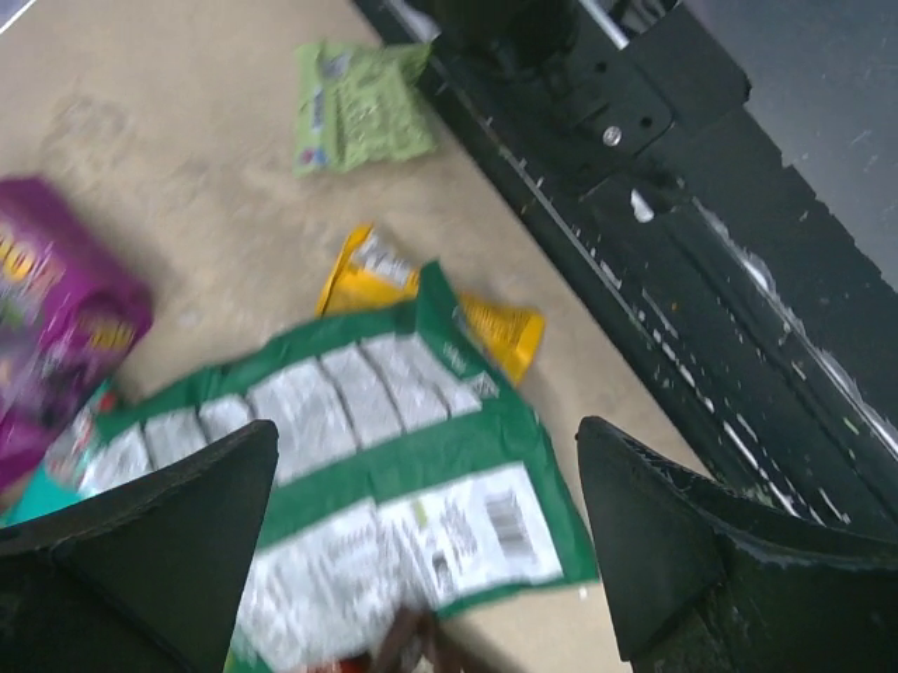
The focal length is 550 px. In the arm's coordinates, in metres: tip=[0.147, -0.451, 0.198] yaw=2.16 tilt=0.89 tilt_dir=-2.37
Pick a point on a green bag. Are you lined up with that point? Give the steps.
Green bag: at (423, 494)
Going straight down, the gripper lands at: (497, 399)
Gap right in the picture ~ -0.044 m
Gap up in the picture ~ -0.056 m
Picture right, in the arm's axes = (cos(yaw), sin(yaw)) = (cos(2.16), sin(2.16)) = (-0.556, 0.831)
Picture up, in the arm's axes = (-sin(yaw), cos(yaw)) = (-0.831, -0.556)
Move = gap right * picture right + gap up * picture up = -0.044 * (-0.556, 0.831) + (-0.056) * (-0.831, -0.556) = (0.071, -0.005) m
New position = tip + move = (0.147, -0.451) + (0.071, -0.005) = (0.218, -0.456) m
Length of the move = sqrt(0.071**2 + (-0.005)**2) = 0.071 m
Lined up (within 0.02 m)? 0.071 >= 0.02, so no
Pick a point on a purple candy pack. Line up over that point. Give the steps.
Purple candy pack: at (76, 311)
Going straight down, the gripper lands at: (497, 399)
Gap right in the picture ~ -0.232 m
Gap up in the picture ~ 0.048 m
Picture right, in the arm's axes = (cos(yaw), sin(yaw)) = (cos(2.16), sin(2.16)) = (-0.556, 0.831)
Picture up, in the arm's axes = (-sin(yaw), cos(yaw)) = (-0.831, -0.556)
Move = gap right * picture right + gap up * picture up = -0.232 * (-0.556, 0.831) + 0.048 * (-0.831, -0.556) = (0.089, -0.219) m
New position = tip + move = (0.147, -0.451) + (0.089, -0.219) = (0.236, -0.670) m
Length of the move = sqrt(0.089**2 + (-0.219)**2) = 0.236 m
Lined up before the move (within 0.02 m)? 0.236 >= 0.02, so no
